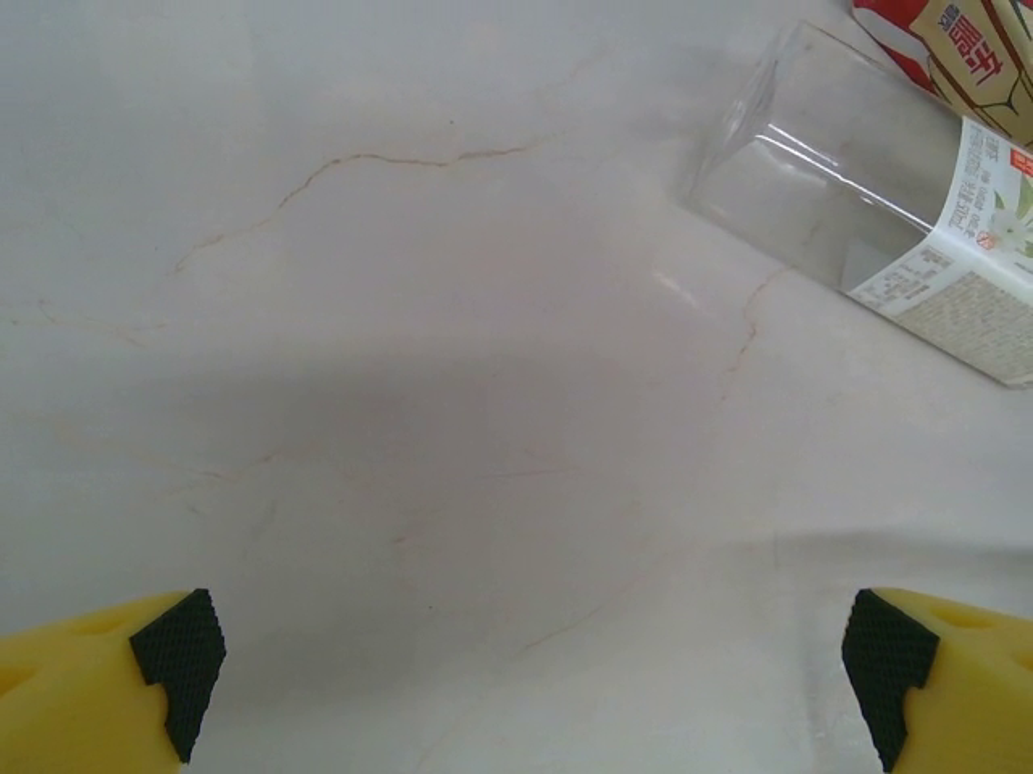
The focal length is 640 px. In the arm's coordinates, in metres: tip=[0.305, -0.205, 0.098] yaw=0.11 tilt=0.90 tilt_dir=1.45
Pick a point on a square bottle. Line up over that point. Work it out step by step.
Square bottle: pixel (872, 210)
Going straight down, the gripper lands at: (446, 642)
Error right in the image: about 0.129 m
Error up in the image: about 0.131 m
Image right, in the arm's axes = (cos(yaw), sin(yaw)) = (cos(0.11), sin(0.11)) = (0.994, 0.110)
Image up, in the arm's axes = (-sin(yaw), cos(yaw)) = (-0.110, 0.994)
Move = error right * image right + error up * image up = 0.129 * (0.994, 0.110) + 0.131 * (-0.110, 0.994) = (0.114, 0.144) m
New position = tip + move = (0.305, -0.205) + (0.114, 0.144) = (0.419, -0.061) m
Length of the move = sqrt(0.114^2 + 0.144^2) = 0.184 m
Already lined up (within 0.02 m)? 0.184 >= 0.02, so no
